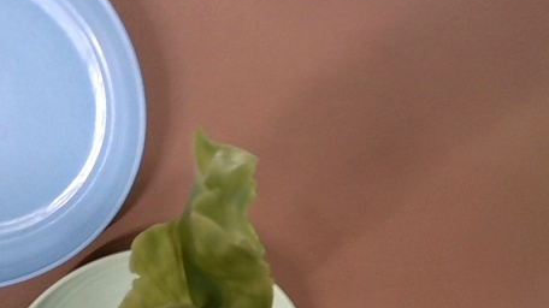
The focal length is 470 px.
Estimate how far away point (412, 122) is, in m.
0.30
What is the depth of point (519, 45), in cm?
30.5
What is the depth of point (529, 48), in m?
0.31
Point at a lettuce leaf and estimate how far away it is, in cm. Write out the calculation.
Location: (199, 300)
Opposite edges: (130, 268), (269, 273)
Size in the image = sqrt((269 - 130)^2 + (273 - 268)^2) = 139 px
Actual size: about 3.6 cm
Distance from the camera = focal length * actual size / size in the image = 470 * 3.6 / 139 = 12.2 cm
